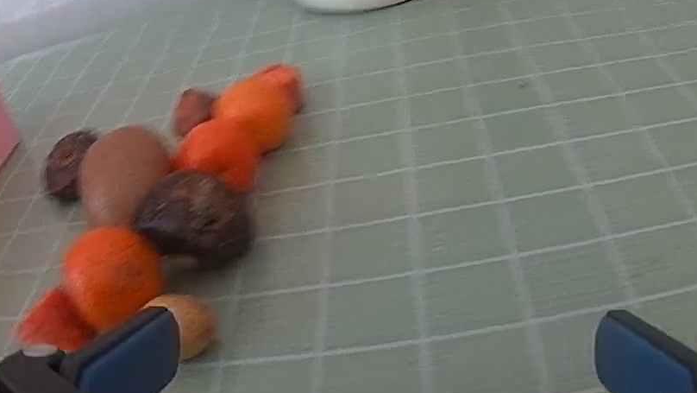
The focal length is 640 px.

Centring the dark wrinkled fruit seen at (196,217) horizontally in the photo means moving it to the right.
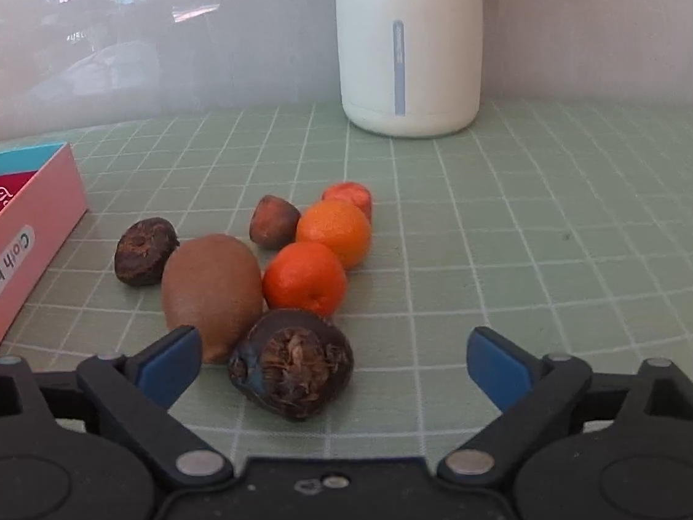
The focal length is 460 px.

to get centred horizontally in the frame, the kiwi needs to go right.
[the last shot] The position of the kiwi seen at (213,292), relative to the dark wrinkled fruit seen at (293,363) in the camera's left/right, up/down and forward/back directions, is 3.6 cm to the left, 2.2 cm up and 2.3 cm forward.
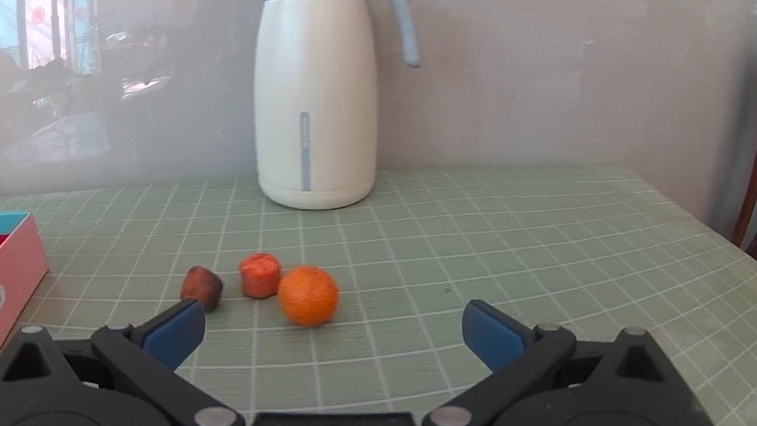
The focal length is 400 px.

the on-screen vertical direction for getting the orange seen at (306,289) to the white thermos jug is up
